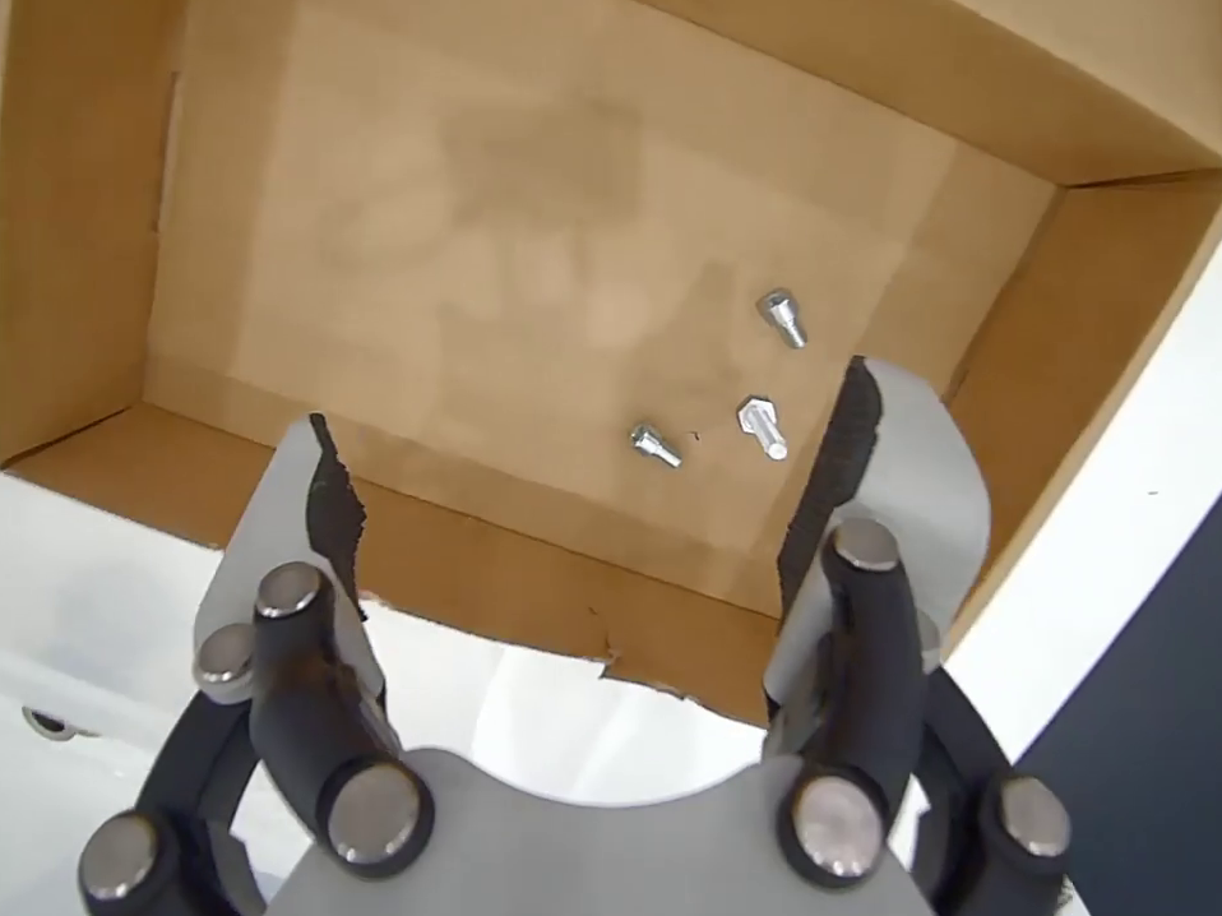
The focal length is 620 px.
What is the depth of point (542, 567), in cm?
24.5
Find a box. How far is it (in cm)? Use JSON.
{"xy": [436, 98], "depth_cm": 20.6}
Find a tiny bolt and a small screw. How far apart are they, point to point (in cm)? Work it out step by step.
Tiny bolt: at (777, 304), depth ≈ 21.6 cm
Small screw: at (760, 421), depth ≈ 23.0 cm
Offset across the image ≈ 4.2 cm
Depth offset = 23.0 - 21.6 = 1.4 cm
Total distance = √(offset across the image² + depth offset²) = √(4.2² + 1.4²) = 4.4 cm
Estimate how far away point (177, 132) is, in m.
0.21
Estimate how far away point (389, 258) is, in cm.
22.5
